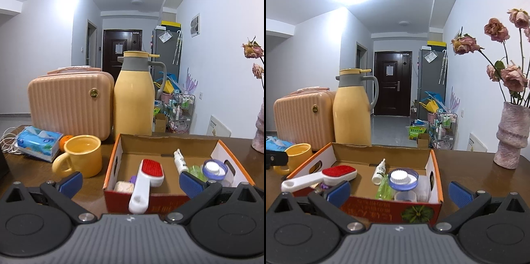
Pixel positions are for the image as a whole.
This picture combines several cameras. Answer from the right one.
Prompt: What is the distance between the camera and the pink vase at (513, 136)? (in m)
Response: 0.411 m

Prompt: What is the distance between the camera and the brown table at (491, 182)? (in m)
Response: 0.379 m

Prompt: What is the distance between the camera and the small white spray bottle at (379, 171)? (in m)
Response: 0.388 m

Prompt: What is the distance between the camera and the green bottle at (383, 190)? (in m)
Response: 0.314 m

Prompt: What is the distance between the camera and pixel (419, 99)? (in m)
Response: 3.014 m

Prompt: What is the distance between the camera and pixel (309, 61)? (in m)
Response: 2.491 m

